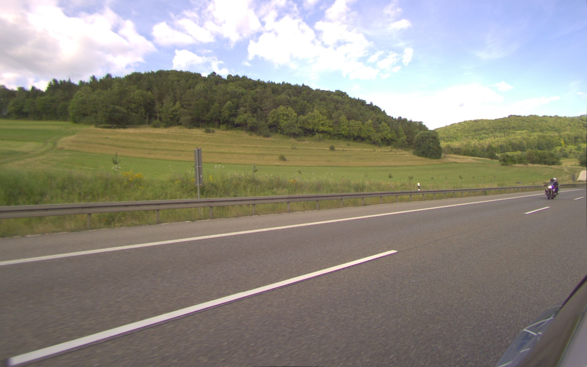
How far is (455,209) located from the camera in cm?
1503

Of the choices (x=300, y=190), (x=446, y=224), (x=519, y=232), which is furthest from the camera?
(x=300, y=190)

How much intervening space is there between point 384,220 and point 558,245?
16.1ft

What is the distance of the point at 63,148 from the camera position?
76067mm

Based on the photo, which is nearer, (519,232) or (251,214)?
(519,232)

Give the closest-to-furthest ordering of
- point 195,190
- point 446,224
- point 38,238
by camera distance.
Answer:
point 38,238 < point 446,224 < point 195,190

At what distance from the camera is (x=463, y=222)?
421 inches

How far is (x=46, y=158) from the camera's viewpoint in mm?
50432

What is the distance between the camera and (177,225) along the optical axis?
960 centimetres

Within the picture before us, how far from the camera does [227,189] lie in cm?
1801

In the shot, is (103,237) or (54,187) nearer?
(103,237)

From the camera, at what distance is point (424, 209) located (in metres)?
15.2

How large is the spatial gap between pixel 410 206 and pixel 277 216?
8.52 meters

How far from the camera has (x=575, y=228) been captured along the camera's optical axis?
31.0 ft

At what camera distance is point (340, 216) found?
40.1 feet

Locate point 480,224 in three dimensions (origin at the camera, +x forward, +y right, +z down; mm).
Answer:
(10232, 6448, 1431)

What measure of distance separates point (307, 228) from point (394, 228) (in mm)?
2681

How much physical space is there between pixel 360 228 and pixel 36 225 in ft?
31.2

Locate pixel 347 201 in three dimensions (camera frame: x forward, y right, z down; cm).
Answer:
(1843, 352, 123)

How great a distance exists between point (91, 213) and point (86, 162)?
180 feet

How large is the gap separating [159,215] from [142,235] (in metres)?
4.73

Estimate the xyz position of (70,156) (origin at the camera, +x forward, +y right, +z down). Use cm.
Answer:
(6239, -4502, -464)

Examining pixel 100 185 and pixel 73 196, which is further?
pixel 100 185
